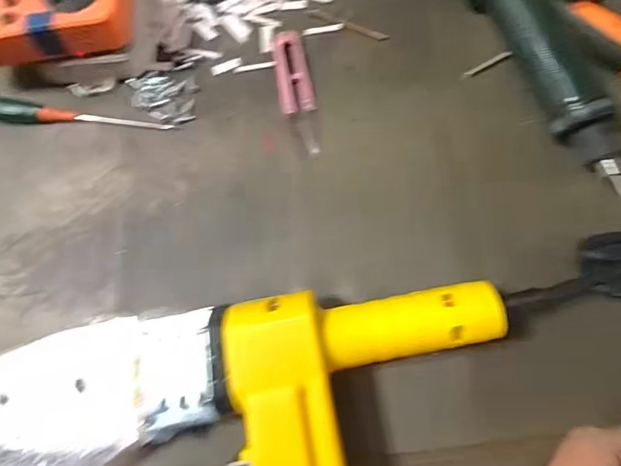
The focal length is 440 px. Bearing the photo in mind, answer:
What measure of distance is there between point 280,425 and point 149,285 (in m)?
0.13

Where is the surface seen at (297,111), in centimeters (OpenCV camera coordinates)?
(-1.0, -9.1, 31.6)

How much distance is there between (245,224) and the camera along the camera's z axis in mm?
305

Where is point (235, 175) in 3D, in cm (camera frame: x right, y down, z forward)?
(-5.4, -4.3, 31.2)

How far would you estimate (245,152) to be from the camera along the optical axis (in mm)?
313

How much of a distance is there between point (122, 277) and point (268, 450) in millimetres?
145

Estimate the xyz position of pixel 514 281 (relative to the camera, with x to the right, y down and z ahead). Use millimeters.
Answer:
(132, 29, 291)

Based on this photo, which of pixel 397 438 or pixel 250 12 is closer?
pixel 397 438

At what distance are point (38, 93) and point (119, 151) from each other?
0.265 feet

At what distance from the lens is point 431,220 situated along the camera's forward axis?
30.3 cm

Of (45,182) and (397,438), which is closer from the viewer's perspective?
(397,438)

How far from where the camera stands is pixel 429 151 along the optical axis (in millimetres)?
314

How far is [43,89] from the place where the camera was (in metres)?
0.32

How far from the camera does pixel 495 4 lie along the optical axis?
307 mm

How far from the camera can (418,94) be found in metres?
0.33

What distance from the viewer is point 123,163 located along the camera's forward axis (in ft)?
1.03

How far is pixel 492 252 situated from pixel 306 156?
0.467 feet

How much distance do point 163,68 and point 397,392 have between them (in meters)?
0.28

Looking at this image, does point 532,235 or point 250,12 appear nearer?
point 532,235

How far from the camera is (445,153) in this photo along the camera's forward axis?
31.4 cm

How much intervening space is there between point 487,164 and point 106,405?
0.28 metres
